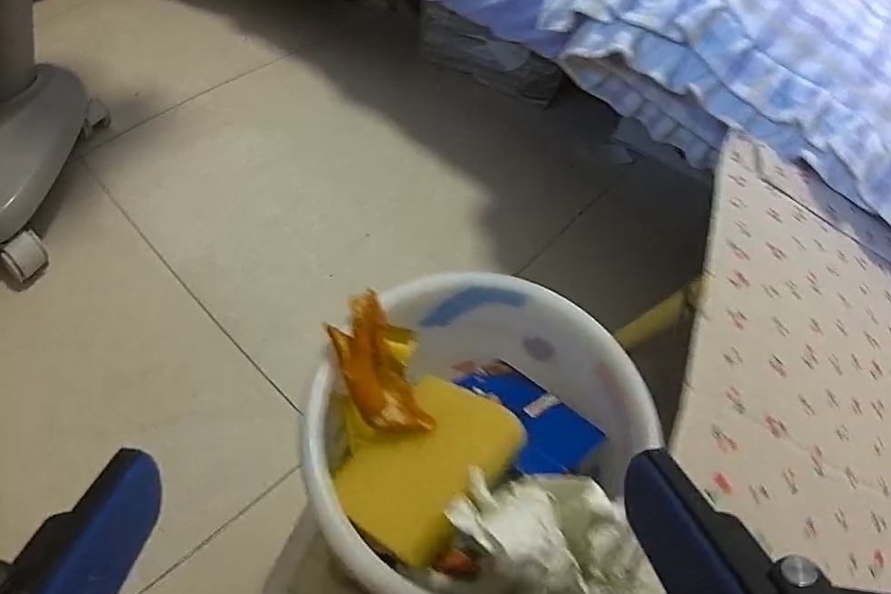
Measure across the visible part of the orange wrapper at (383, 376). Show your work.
Physical span ≈ 6.8 cm
Endpoints: (356, 296), (402, 430)
Apparent span = √((402 − 356)² + (430 − 296)²) = 142 px
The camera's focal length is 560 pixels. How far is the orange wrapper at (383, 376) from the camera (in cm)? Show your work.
Distance = focal length × physical span ÷ apparent span = 560 × 6.8 ÷ 142 = 26.8 cm
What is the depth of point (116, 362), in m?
0.574
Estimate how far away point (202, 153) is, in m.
0.778
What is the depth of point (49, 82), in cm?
67.2
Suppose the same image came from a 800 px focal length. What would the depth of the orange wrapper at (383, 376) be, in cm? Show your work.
Distance = focal length × physical span ÷ apparent span = 800 × 6.8 ÷ 142 = 38.3 cm
